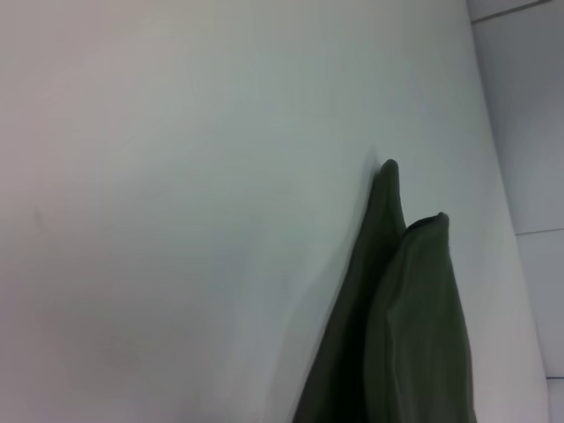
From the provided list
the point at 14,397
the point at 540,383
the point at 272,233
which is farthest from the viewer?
the point at 540,383

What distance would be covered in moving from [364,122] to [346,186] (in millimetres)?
60

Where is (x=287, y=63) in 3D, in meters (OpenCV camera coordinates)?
(0.005, -0.067, 0.236)

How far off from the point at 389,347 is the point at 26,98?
173 millimetres

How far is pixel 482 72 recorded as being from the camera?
854mm

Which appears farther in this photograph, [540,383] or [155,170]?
[540,383]

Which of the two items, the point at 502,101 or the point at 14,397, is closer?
the point at 14,397

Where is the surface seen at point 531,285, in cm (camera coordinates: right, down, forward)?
(47.5, 13.2, 100.7)

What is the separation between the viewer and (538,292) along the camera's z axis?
3.308 ft

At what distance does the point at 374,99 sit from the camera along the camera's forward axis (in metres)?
0.35

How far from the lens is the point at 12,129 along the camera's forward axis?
11.2cm

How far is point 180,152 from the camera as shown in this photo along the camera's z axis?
0.16m

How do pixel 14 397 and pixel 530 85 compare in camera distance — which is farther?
pixel 530 85

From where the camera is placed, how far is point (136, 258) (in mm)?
138

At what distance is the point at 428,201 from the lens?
0.43 meters

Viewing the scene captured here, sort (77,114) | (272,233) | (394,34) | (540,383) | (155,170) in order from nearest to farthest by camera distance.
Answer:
(77,114) < (155,170) < (272,233) < (394,34) < (540,383)

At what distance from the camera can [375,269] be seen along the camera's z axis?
27.3cm

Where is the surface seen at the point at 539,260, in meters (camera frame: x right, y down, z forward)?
(0.474, 0.082, 0.975)

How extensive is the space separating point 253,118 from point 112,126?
74mm

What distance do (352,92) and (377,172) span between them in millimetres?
51

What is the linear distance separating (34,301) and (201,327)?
0.183ft

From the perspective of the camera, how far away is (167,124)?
6.15 inches

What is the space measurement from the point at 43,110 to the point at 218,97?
0.237 ft
